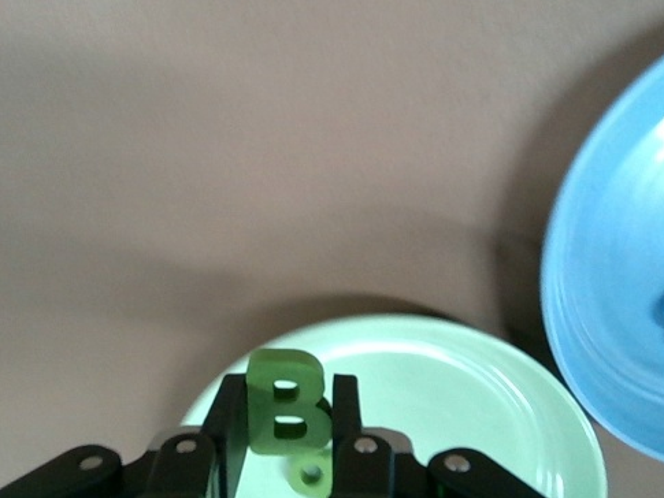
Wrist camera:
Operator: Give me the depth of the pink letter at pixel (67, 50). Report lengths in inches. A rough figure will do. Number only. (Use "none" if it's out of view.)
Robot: none
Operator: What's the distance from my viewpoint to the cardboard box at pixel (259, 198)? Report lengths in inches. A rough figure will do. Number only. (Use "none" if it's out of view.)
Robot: none
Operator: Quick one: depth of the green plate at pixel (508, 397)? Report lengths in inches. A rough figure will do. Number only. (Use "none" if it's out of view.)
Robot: 10
